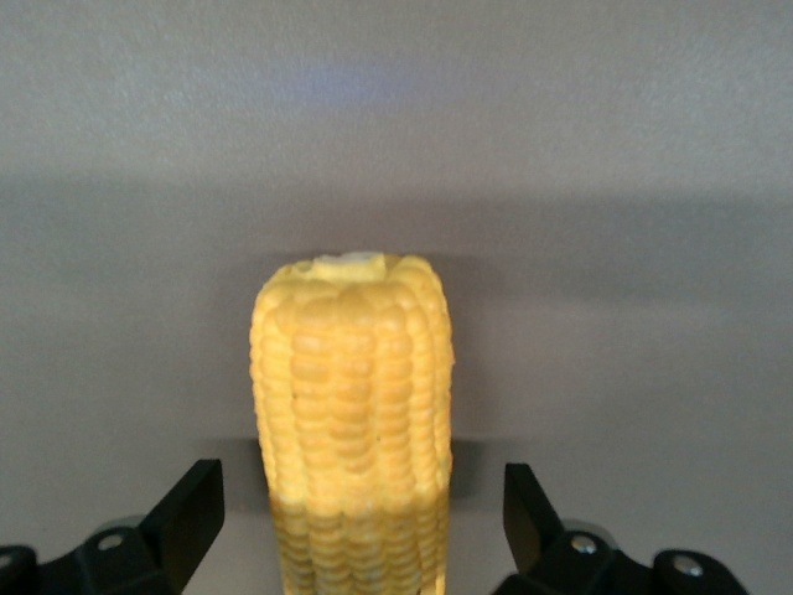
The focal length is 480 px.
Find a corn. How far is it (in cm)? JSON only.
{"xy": [353, 358], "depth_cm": 9.7}
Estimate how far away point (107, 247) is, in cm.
13.8
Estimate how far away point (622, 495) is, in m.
0.158
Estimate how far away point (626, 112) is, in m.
0.127
